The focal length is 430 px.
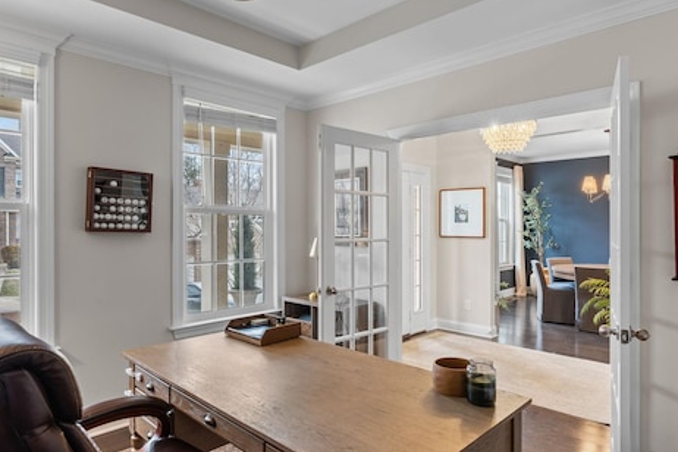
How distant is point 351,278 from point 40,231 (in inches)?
82.0

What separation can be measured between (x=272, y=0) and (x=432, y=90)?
1309 millimetres

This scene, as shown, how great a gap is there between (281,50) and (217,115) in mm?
736

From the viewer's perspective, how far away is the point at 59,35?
2.64 m

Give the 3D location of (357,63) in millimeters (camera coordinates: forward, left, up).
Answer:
(3234, -135, 1195)

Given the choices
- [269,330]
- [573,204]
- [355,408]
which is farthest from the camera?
[573,204]

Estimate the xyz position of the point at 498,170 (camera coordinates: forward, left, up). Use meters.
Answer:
(7.95, -2.89, 1.00)

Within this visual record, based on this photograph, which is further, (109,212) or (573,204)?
(573,204)

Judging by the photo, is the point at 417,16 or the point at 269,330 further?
the point at 417,16

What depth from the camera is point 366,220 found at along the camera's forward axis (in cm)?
348

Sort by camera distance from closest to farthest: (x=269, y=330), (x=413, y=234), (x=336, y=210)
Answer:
(x=269, y=330) < (x=336, y=210) < (x=413, y=234)

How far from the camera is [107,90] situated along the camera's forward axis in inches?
114

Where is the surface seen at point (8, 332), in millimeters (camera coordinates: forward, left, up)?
(1072, 825, -266)

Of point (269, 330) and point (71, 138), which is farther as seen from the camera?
point (71, 138)

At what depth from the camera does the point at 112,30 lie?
2.66 metres

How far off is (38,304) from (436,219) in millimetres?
4645

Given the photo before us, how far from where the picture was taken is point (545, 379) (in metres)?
3.88

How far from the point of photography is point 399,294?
3694 millimetres

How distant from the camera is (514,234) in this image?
8447 mm

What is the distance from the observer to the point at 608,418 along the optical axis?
10.1 feet

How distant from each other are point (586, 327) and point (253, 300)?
4.39 metres

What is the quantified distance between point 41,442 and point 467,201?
5.41 meters

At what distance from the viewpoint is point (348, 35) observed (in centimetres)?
302
